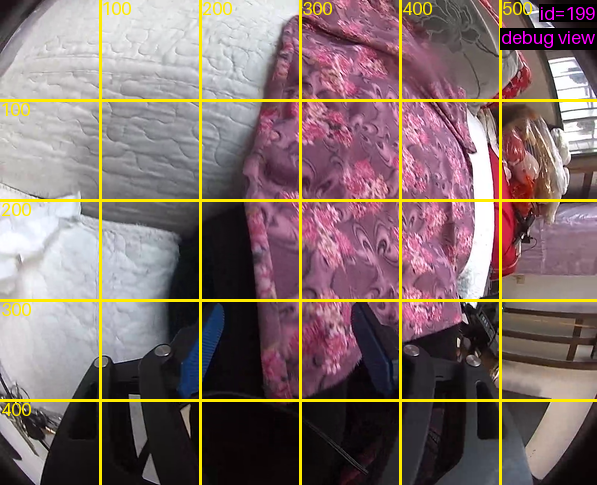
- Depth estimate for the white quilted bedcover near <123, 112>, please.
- 0.095 meters
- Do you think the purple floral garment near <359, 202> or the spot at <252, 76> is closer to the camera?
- the spot at <252, 76>
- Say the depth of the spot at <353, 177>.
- 0.176 meters
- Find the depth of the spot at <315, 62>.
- 0.139 meters
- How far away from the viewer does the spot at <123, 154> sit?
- 0.110 meters
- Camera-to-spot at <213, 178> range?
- 0.146 meters
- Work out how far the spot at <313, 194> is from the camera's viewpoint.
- 0.158 meters
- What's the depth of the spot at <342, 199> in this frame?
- 0.173 meters
